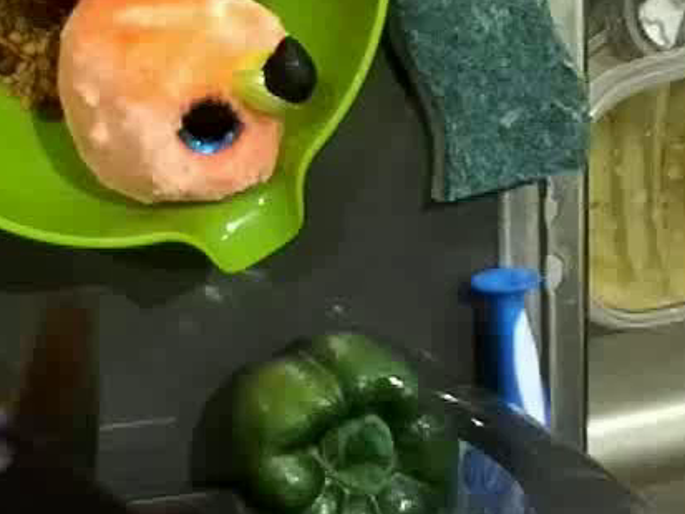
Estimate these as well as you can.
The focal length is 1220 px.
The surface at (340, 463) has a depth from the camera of 460 millimetres.
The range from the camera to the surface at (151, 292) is 492 millimetres.
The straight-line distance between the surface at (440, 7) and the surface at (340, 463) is 184 millimetres.
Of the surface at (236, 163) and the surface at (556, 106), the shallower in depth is the surface at (236, 163).
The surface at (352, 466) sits 461 millimetres from the camera.
